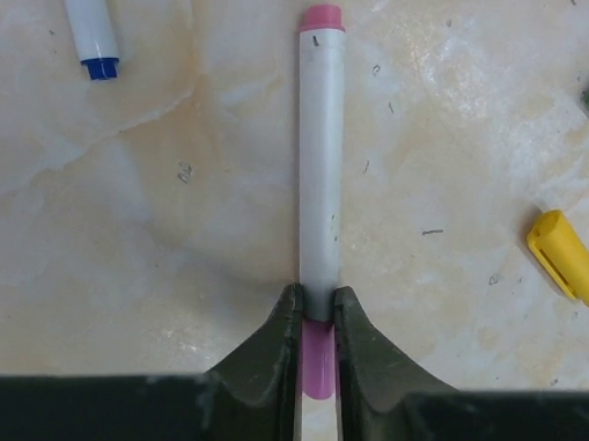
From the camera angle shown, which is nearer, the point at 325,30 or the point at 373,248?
the point at 325,30

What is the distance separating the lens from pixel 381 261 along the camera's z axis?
0.502 feet

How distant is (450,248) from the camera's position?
6.07 inches

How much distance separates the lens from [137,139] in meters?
0.137

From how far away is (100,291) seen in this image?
0.481 ft

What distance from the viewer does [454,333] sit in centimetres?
16.2

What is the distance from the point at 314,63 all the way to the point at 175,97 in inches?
1.64

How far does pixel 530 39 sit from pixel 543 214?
58 millimetres

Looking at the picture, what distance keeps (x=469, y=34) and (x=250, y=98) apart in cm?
7.0

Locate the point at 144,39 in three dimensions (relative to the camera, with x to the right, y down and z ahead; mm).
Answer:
(-42, -51, 131)

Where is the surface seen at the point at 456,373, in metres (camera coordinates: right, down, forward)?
(0.062, 0.058, 0.166)

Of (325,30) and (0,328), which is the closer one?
(325,30)

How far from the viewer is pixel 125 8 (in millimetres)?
129

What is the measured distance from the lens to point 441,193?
14.9 cm

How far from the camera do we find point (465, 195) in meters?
0.150

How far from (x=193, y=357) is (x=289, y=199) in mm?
64
